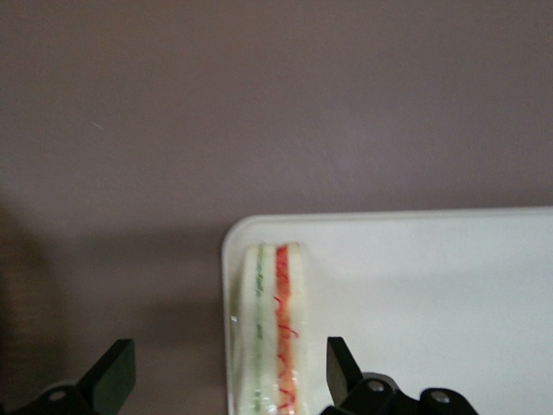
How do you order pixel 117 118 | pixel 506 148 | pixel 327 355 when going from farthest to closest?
pixel 506 148
pixel 117 118
pixel 327 355

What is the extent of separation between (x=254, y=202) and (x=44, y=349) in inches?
9.22

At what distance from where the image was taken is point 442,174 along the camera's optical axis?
0.320 meters

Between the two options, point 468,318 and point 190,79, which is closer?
point 190,79

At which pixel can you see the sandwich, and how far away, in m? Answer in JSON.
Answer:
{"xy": [274, 328], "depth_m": 0.251}

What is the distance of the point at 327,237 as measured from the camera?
0.314 m

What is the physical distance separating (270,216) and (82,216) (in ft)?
0.559

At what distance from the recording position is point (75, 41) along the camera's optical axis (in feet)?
0.971

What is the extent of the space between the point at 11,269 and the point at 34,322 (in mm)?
52

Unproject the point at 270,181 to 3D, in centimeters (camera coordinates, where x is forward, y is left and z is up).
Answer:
(31.1, 0.8, 2.8)

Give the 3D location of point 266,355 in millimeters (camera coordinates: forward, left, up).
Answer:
(239, 9, -103)

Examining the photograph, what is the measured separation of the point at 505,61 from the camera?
31.8 centimetres

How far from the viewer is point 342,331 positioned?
31.9 cm

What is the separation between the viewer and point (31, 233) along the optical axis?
30.0 cm

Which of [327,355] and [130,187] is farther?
[130,187]

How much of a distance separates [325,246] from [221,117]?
6.03 inches

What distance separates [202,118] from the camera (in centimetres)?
30.5

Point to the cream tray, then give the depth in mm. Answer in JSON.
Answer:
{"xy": [433, 285], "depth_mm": 322}

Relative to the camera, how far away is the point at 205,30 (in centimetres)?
30.2
